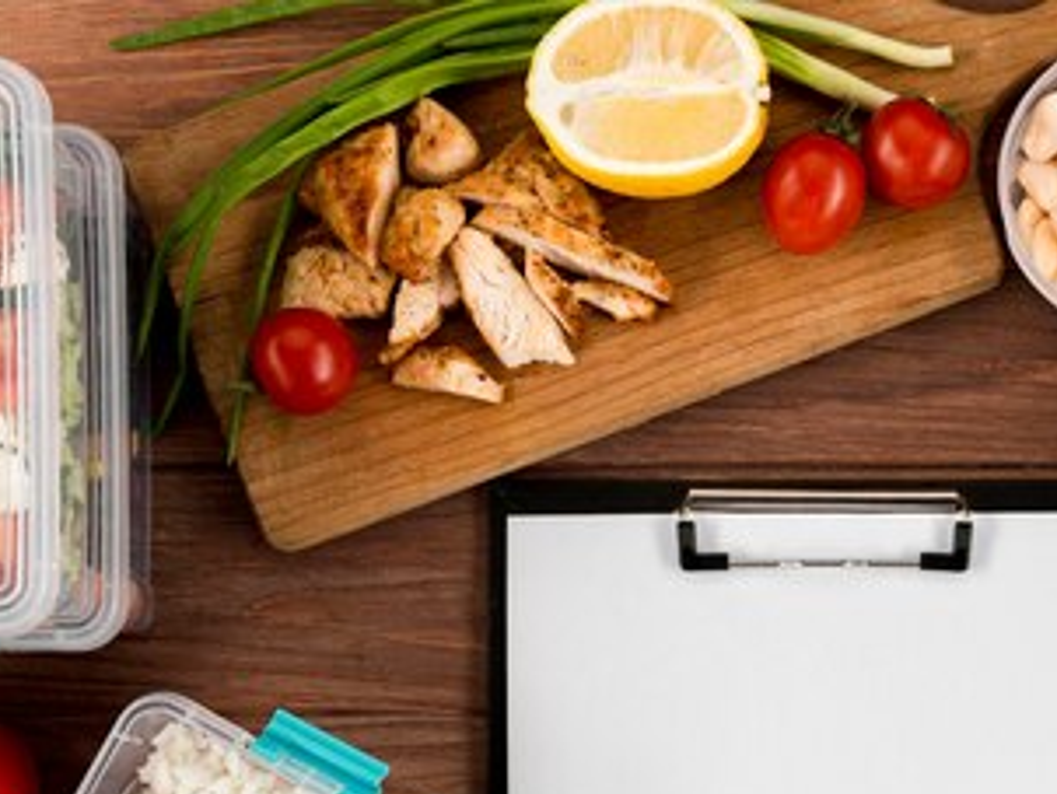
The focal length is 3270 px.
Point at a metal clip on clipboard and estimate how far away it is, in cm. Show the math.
Pixel: (820, 508)
Edge pixels: (677, 526), (971, 529)
Size in pixels = √((971 − 677)² + (529 − 526)²) = 294 px
Actual size ≈ 9.7 cm
Depth = focal length × actual size ÷ size in pixels = 3270 × 9.7 ÷ 294 = 107.9 cm
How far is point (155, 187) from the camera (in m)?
1.073
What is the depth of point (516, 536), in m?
1.082
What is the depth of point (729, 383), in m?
1.072
